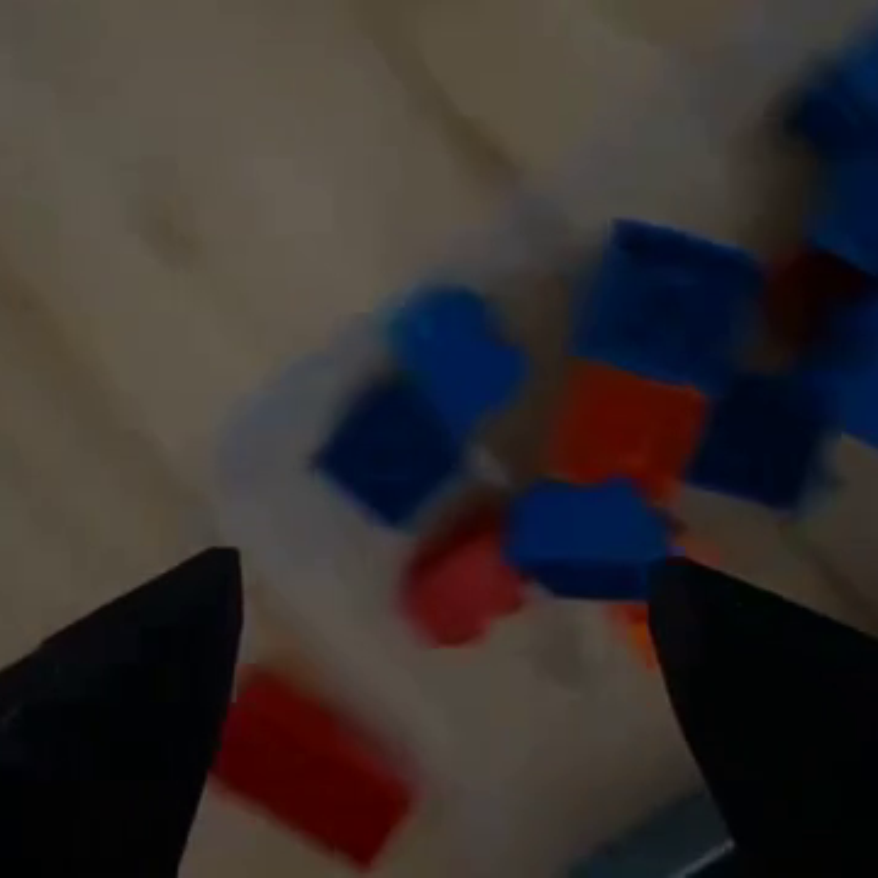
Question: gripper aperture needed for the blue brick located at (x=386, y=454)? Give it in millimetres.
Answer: 34

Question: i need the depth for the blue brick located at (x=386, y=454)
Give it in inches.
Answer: 8.4

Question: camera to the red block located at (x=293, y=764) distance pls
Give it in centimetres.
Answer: 24.6

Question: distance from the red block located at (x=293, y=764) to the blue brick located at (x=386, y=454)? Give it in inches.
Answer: 4.2

